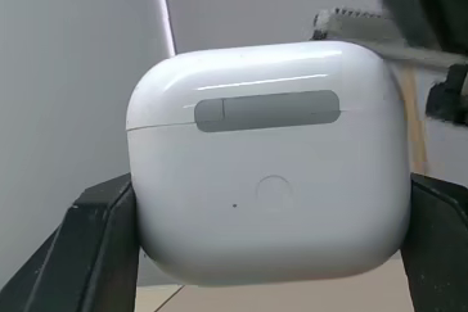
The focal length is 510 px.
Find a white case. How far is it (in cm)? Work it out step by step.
Position in the image: (271, 162)
Edges: (131, 174), (407, 153)
Span in pixels = sqrt((407 - 131)**2 + (174 - 153)**2) = 277 px
Physical span ~ 4.7 cm
Distance from the camera = focal length * physical span / span in pixels = 510 * 4.7 / 277 = 8.7 cm
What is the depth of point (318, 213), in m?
0.085
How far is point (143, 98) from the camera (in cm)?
8.7
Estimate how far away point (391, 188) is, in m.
0.085
